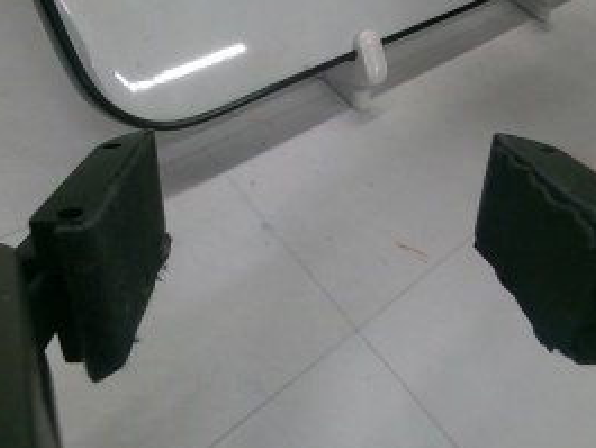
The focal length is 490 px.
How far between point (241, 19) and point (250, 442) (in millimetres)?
138

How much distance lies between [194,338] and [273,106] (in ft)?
0.360

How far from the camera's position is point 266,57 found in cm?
17.9

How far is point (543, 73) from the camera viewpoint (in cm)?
27.6

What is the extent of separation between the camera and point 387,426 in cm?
15.0

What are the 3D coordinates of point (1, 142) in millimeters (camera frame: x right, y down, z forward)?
(-109, -30, 176)

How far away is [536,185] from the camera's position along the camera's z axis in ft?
0.298

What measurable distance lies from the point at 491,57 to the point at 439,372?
19.1 cm

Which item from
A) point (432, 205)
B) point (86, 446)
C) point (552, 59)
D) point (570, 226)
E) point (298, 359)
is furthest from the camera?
point (552, 59)

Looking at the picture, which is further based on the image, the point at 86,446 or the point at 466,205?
the point at 466,205

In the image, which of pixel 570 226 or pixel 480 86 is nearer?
pixel 570 226

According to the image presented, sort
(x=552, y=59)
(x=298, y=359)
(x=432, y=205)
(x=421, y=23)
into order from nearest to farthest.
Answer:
(x=298, y=359) → (x=432, y=205) → (x=421, y=23) → (x=552, y=59)

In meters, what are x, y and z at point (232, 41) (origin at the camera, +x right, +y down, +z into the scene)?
(-0.023, -0.064, 0.169)

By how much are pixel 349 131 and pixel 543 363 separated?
0.388 ft

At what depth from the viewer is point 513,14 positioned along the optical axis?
0.306 metres

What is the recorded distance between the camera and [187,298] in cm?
15.9

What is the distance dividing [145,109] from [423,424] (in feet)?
0.434

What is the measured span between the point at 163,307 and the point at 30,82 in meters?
0.114

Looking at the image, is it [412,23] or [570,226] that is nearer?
[570,226]

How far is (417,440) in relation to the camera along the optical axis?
5.88 inches

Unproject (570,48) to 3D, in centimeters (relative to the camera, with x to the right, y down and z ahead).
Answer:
(16.8, -10.8, 29.9)

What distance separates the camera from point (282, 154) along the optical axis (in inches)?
7.88

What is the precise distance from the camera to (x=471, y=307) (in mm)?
180
